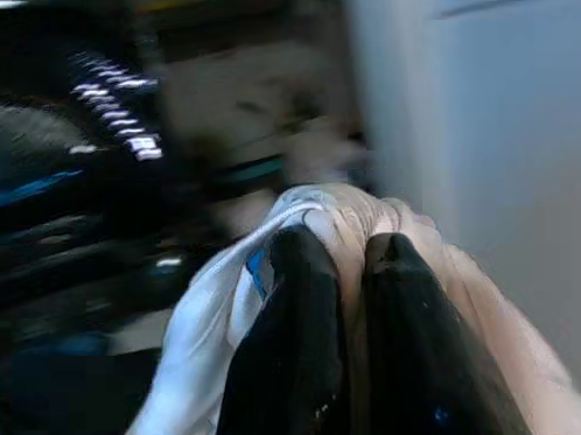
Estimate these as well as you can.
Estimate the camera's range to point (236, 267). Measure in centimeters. ~11.0 centimeters
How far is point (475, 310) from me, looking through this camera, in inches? ~3.8 inches
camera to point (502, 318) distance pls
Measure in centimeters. ~9.8 centimeters
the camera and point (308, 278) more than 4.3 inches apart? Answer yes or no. no
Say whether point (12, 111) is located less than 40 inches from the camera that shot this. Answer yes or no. yes
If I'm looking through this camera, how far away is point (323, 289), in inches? ~2.8 inches
